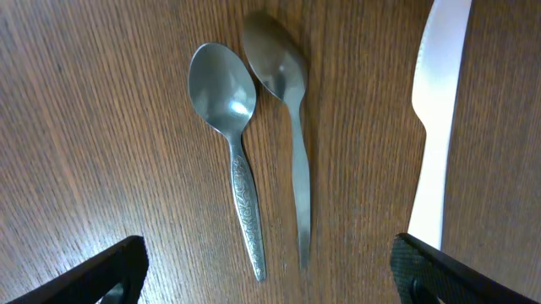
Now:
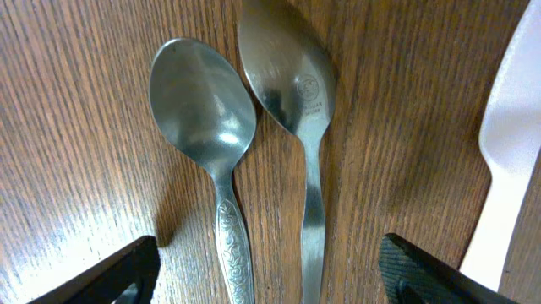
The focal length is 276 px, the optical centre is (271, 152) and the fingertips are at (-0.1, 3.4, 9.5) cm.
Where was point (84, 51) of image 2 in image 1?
[140, 56]
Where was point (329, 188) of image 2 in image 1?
[310, 144]
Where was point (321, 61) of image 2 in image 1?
[296, 54]
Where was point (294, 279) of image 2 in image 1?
[291, 218]
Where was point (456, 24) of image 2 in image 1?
[385, 24]
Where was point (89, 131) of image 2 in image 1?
[142, 110]
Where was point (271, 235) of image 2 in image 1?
[271, 182]
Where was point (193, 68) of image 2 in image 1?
[216, 62]
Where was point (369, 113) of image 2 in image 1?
[333, 89]
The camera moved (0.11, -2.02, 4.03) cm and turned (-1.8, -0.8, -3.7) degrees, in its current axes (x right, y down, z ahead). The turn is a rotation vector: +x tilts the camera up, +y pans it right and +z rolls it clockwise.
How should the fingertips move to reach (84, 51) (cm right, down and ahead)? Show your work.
Match in image 1: (140, 56)
Lens distortion: small
With the camera's turn undone = (140, 56) rotated by (1.8, 0.8, 3.7) degrees = (150, 39)
Disparity in x = 150 − 84 = 66 px
Pixels from centre = 150 − 271 = -121 px
Depth = (focal length × move right − pixels from centre × move ahead) ÷ disparity = (276 × 0.11 − (-121) × 4.03) ÷ 66 = (30.36 − (-487.63)) ÷ 66 = 517.99 ÷ 66 = 7.8 cm
Right of the camera = (x − centre x) × depth ÷ focal length = (84 − 271) × 7.8 ÷ 276 = -5.3 cm
Down from the camera = (y − centre y) × depth ÷ focal length = (51 − 152) × 7.8 ÷ 276 = -2.9 cm
Offset = (right, down, depth) − fingertips = (-5.3, -2.9, 7.8) − (-0.1, 3.4, 9.5) = (-5.2, -6.3, -1.7) cm
Between the fingers? no
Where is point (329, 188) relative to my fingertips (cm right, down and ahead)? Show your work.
Match in image 1: (310, 144)
Lens distortion: small
With the camera's turn undone = (310, 144) rotated by (1.8, 0.8, 3.7) degrees = (315, 138)
Disparity in y = 138 − 188 = -50 px
Pixels from centre = 138 − 152 = -14 px
Depth = (focal length × move down − pixels from centre × move ahead) ÷ disparity = (276 × (-2.02) − (-14) × 4.03) ÷ (-50) = (-557.52 − (-56.42)) ÷ (-50) = -501.1 ÷ (-50) = 10.0 cm
Right of the camera = (x − centre x) × depth ÷ focal length = (329 − 271) × 10.0 ÷ 276 = 2.1 cm
Down from the camera = (y − centre y) × depth ÷ focal length = (188 − 152) × 10.0 ÷ 276 = 1.3 cm
Offset = (right, down, depth) − fingertips = (2.1, 1.3, 10.0) − (-0.1, 3.4, 9.5) = (2.2, -2.1, 0.5) cm
Between the fingers? maybe
